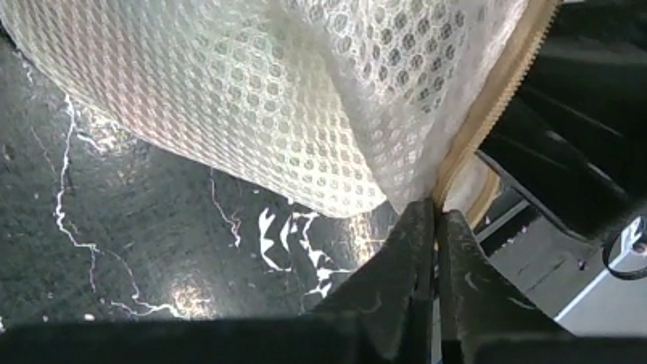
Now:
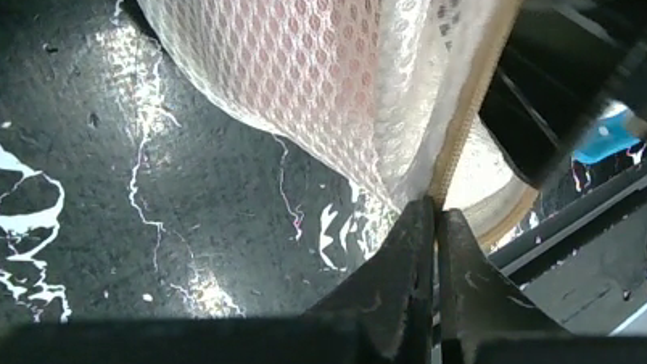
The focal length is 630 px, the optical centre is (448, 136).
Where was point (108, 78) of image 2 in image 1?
[18, 110]
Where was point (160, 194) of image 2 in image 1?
[88, 216]
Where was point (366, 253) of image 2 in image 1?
[310, 252]
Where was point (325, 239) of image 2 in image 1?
[266, 242]
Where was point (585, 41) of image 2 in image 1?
moved
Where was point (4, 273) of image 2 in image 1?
out of view
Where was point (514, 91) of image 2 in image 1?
moved
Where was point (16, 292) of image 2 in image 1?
out of view
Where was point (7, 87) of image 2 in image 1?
out of view
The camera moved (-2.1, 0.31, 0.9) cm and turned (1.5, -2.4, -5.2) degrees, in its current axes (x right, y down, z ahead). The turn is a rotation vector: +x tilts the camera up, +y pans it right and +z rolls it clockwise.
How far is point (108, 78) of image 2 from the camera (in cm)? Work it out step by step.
Match in image 1: (18, 110)
Lens distortion: small
Corrected for the turn = (18, 110) rotated by (-1.5, 2.4, 5.2) degrees = (59, 90)
Disparity in x = 59 - 108 = -49 px
Pixels from centre = 59 - 448 = -389 px
Depth = (focal length * move right - pixels from centre * move ahead) / disparity = (630 * (-2.1) - (-389) * 0.9) / (-49) = (-1323 - (-350.1)) / (-49) = -972.9 / (-49) = 19.9 cm
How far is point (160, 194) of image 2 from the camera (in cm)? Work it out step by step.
Match in image 1: (88, 216)
Lens distortion: small
Corrected for the turn = (88, 216) rotated by (-1.5, 2.4, 5.2) degrees = (115, 200)
Disparity in x = 115 - 160 = -45 px
Pixels from centre = 115 - 448 = -333 px
Depth = (focal length * move right - pixels from centre * move ahead) / disparity = (630 * (-2.1) - (-333) * 0.9) / (-45) = (-1323 - (-299.7)) / (-45) = -1023.3 / (-45) = 22.7 cm
